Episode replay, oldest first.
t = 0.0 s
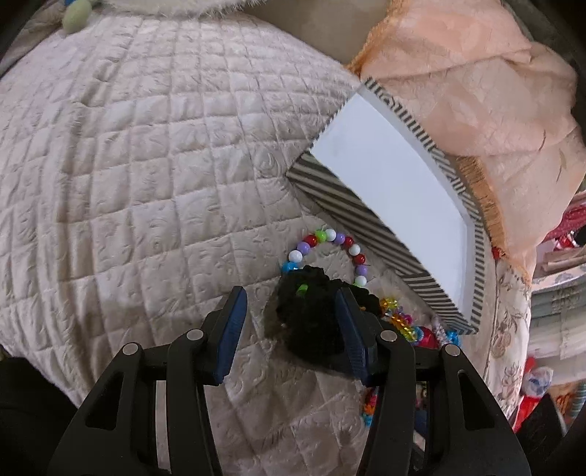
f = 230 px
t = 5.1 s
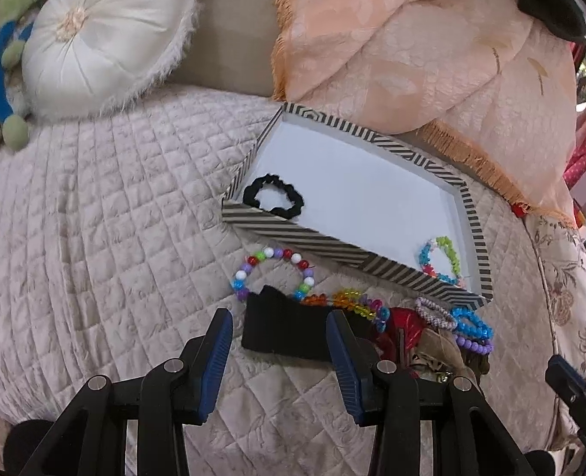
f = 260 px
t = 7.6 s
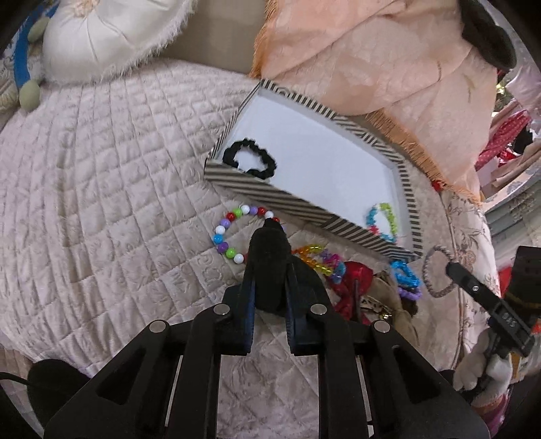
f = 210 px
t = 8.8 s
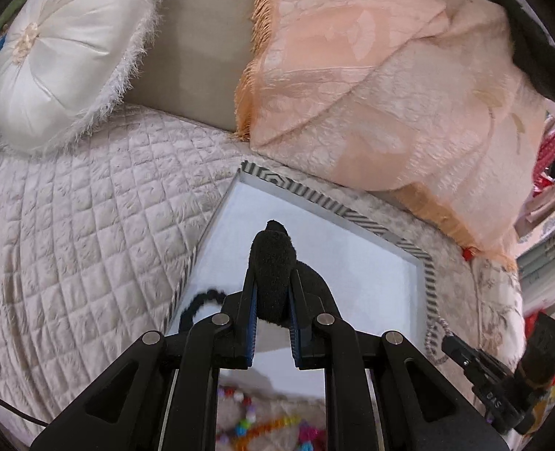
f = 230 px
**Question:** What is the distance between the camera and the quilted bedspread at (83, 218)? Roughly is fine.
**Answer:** Approximately 0.19 m

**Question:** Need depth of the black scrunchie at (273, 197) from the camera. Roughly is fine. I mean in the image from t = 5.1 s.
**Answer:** Approximately 0.29 m

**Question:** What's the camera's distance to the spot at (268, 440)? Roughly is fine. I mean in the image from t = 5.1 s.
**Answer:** Approximately 0.16 m

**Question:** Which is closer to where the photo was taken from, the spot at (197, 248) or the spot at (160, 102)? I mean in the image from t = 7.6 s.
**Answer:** The spot at (197, 248)

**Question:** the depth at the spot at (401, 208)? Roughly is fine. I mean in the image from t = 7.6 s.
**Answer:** Approximately 0.33 m

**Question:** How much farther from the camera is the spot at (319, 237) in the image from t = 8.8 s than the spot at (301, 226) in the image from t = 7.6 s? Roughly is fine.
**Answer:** 0.05 m

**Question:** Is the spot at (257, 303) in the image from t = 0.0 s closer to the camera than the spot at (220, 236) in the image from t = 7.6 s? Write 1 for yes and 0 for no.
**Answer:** 1

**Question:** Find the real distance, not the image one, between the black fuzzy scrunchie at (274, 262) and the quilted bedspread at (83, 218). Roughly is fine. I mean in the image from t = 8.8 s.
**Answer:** Approximately 0.24 m

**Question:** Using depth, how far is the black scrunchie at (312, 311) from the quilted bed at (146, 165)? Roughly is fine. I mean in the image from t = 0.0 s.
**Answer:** Approximately 0.15 m

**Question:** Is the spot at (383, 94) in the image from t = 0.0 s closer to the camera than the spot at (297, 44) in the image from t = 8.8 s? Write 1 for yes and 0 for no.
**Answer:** 0

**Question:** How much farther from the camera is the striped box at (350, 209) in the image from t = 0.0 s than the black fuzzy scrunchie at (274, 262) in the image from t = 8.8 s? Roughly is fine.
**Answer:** 0.06 m

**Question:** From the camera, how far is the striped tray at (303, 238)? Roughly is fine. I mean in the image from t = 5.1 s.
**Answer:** Approximately 0.25 m

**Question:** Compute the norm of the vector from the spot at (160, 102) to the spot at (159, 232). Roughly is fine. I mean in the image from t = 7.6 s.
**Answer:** Approximately 0.22 m

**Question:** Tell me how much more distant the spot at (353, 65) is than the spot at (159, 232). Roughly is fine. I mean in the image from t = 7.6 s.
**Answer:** Approximately 0.14 m

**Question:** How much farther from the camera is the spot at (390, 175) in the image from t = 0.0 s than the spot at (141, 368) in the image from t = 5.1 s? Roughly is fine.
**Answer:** 0.08 m

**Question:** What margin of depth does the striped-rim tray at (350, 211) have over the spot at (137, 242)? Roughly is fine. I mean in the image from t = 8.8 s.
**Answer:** Approximately 0.08 m

